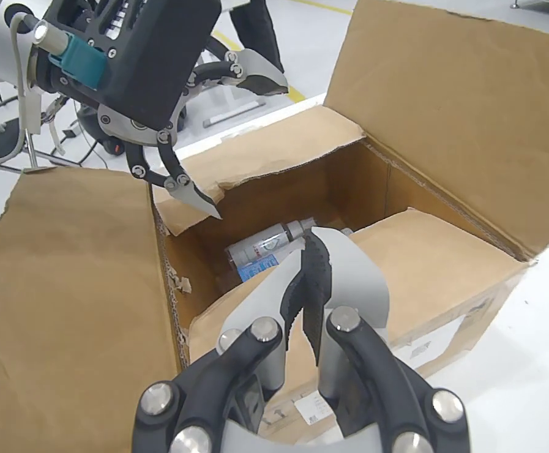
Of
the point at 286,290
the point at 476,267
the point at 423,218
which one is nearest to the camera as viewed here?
the point at 286,290

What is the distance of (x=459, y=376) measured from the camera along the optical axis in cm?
26.5

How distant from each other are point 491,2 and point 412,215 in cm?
384.1

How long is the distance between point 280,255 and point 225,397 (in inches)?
11.85

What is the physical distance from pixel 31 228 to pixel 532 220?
0.37 meters

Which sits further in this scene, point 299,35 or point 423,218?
point 299,35

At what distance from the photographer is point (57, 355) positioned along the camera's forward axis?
0.17 m

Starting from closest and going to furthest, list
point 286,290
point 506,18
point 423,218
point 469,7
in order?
point 286,290 < point 423,218 < point 506,18 < point 469,7

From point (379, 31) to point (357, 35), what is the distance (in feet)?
0.11

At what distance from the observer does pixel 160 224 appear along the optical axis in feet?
1.01

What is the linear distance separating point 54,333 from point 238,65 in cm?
21.8

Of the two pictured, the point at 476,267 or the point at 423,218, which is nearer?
the point at 476,267

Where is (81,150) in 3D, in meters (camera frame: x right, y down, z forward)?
(-1.427, -0.550, 2.336)

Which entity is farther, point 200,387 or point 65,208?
point 65,208

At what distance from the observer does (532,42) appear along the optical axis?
6.96 inches

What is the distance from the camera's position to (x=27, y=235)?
241 millimetres

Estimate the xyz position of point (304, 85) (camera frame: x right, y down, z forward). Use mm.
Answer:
(214, -1073, 2316)

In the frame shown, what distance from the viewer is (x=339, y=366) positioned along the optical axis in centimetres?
7.9

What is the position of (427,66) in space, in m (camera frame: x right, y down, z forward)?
(0.131, -0.140, 0.249)

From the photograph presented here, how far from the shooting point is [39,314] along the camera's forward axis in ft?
0.62

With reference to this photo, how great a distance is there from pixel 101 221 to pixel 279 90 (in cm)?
19.0

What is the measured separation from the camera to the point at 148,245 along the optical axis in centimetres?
26.4

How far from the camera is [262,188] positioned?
1.411 ft
